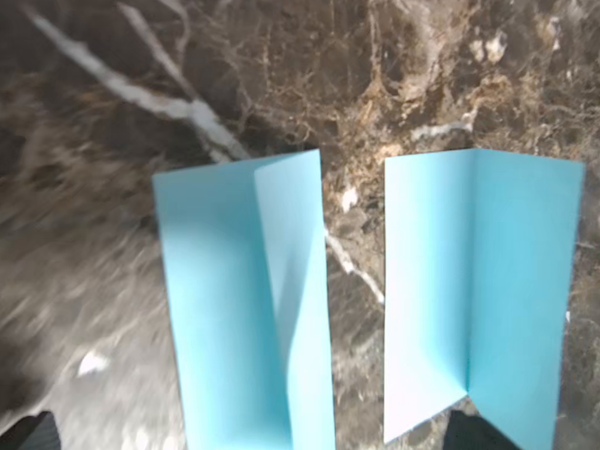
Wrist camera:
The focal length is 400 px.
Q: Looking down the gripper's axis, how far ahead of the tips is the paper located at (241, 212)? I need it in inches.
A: Still 2.1 inches.
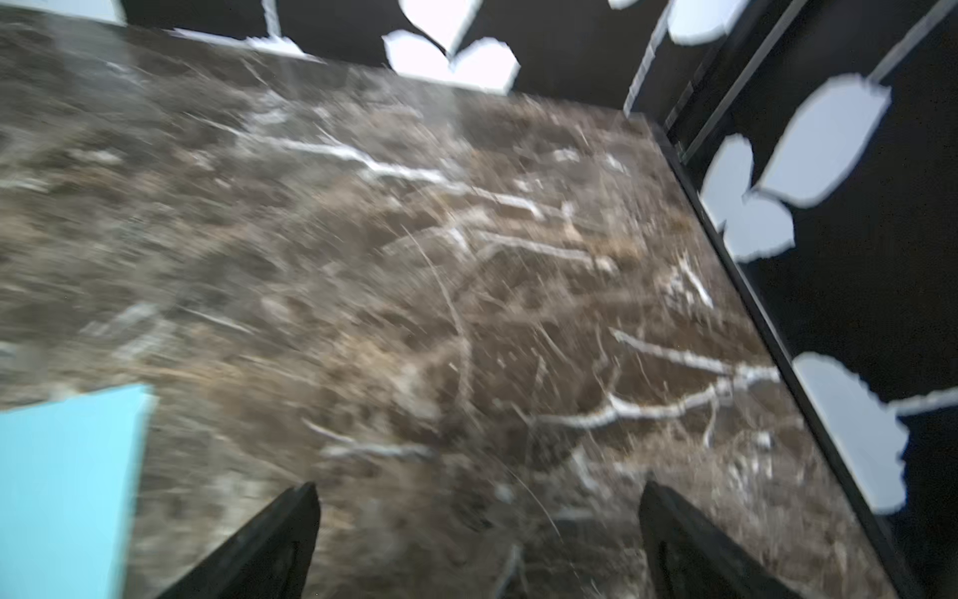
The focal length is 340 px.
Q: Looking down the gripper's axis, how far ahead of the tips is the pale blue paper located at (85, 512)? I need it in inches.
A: Still 0.8 inches.
